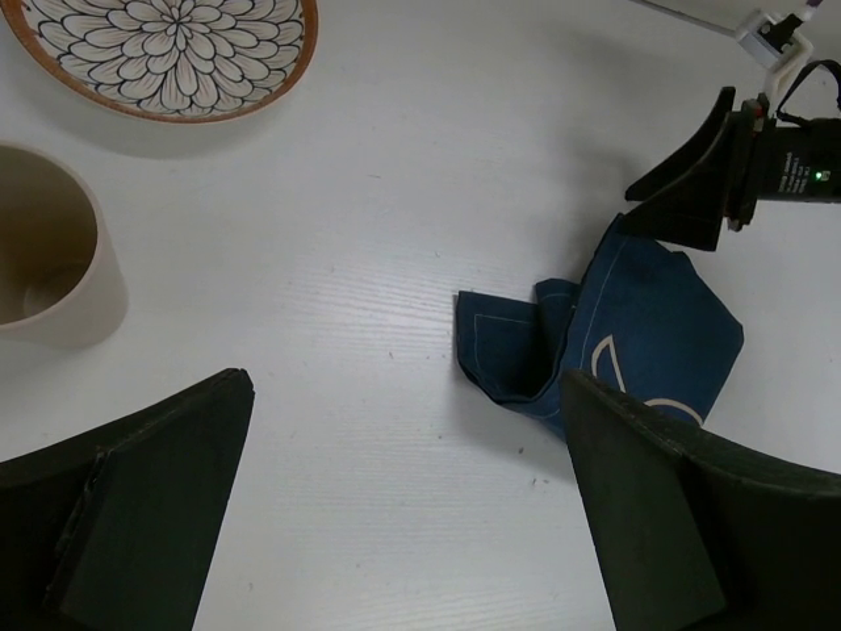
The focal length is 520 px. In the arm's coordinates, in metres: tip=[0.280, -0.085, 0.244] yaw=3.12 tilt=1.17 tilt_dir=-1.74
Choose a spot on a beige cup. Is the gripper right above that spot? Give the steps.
Beige cup: at (40, 217)
Going straight down, the gripper lands at: (310, 425)
Gap right in the image ≈ -0.158 m
Gap up in the image ≈ 0.104 m
Image right, in the arm's axes = (cos(yaw), sin(yaw)) = (cos(3.12), sin(3.12)) = (-1.000, 0.022)
Image up, in the arm's axes = (-sin(yaw), cos(yaw)) = (-0.022, -1.000)
Move = gap right × image right + gap up × image up = -0.158 × (-1.000, 0.022) + 0.104 × (-0.022, -1.000) = (0.156, -0.107) m
Goal = tip + move = (0.280, -0.085) + (0.156, -0.107) = (0.436, -0.192) m
Length of the move = √(0.156² + (-0.107)²) = 0.189 m
Lined up (within 0.02 m)? 0.189 ≥ 0.02, so no
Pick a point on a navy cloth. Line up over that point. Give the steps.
Navy cloth: at (640, 325)
Going straight down, the gripper lands at: (310, 425)
Gap right in the image ≈ 0.268 m
Gap up in the image ≈ 0.086 m
Image right, in the arm's axes = (cos(yaw), sin(yaw)) = (cos(3.12), sin(3.12)) = (-1.000, 0.022)
Image up, in the arm's axes = (-sin(yaw), cos(yaw)) = (-0.022, -1.000)
Move = gap right × image right + gap up × image up = 0.268 × (-1.000, 0.022) + 0.086 × (-0.022, -1.000) = (-0.270, -0.080) m
Goal = tip + move = (0.280, -0.085) + (-0.270, -0.080) = (0.010, -0.165) m
Length of the move = √((-0.270)² + (-0.080)²) = 0.282 m
Already lined up (within 0.02 m)? 0.282 ≥ 0.02, so no
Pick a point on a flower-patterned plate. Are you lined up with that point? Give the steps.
Flower-patterned plate: at (159, 59)
Going straight down, the gripper lands at: (310, 425)
Gap right in the image ≈ -0.127 m
Gap up in the image ≈ 0.267 m
Image right, in the arm's axes = (cos(yaw), sin(yaw)) = (cos(3.12), sin(3.12)) = (-1.000, 0.022)
Image up, in the arm's axes = (-sin(yaw), cos(yaw)) = (-0.022, -1.000)
Move = gap right × image right + gap up × image up = -0.127 × (-1.000, 0.022) + 0.267 × (-0.022, -1.000) = (0.121, -0.270) m
Goal = tip + move = (0.280, -0.085) + (0.121, -0.270) = (0.401, -0.355) m
Length of the move = √(0.121² + (-0.270)²) = 0.296 m
Lined up (within 0.02 m)? 0.296 ≥ 0.02, so no
